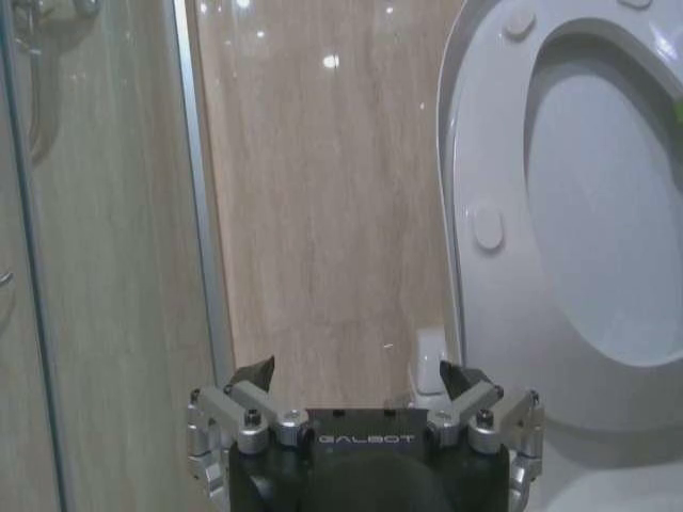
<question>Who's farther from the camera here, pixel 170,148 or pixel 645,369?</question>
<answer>Pixel 170,148 is further.</answer>
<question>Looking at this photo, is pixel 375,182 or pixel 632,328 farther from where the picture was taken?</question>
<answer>I think pixel 375,182.</answer>
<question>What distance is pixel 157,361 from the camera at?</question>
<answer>Close to 686 millimeters.</answer>
